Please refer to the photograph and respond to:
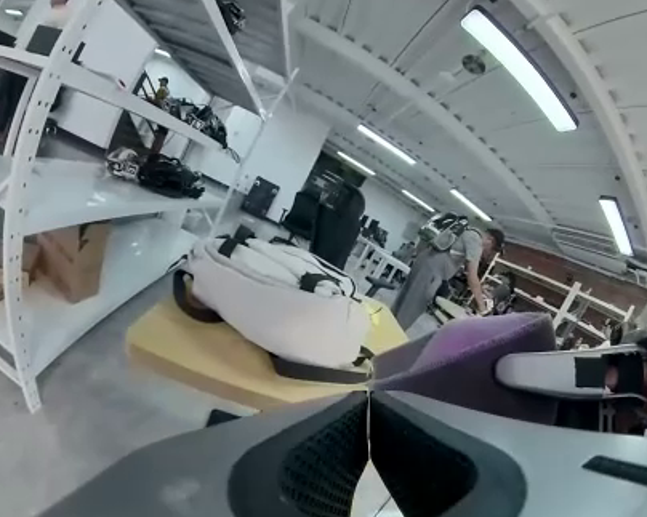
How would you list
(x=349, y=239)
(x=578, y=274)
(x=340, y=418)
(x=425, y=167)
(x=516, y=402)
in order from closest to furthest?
(x=340, y=418) < (x=516, y=402) < (x=349, y=239) < (x=578, y=274) < (x=425, y=167)

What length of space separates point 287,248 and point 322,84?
441.0cm

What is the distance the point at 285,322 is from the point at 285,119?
5.71m

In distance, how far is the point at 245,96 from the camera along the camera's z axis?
1573mm

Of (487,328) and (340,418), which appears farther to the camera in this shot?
(487,328)

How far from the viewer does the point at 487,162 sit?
115.48 inches

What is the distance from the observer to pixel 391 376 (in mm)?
178

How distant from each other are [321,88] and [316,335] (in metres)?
4.97

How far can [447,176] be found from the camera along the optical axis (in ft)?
15.59

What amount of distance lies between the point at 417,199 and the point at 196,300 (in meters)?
5.57

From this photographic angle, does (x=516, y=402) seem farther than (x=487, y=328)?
No

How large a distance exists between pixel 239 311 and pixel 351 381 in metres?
0.23

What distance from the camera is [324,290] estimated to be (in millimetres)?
427

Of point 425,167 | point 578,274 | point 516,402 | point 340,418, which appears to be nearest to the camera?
point 340,418

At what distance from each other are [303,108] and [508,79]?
4.31 m

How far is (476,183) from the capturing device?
13.418 feet

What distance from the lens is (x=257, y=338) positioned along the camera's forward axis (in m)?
0.37

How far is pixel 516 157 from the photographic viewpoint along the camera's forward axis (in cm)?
261.4

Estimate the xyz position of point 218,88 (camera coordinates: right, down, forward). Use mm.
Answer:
(-863, -1338, 1695)

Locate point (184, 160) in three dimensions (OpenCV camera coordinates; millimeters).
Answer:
(-1337, -933, 2159)

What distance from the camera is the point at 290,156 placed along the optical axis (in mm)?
5293

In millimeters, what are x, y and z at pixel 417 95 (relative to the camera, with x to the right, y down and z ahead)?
(1109, -2101, 2620)

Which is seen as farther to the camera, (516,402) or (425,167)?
(425,167)
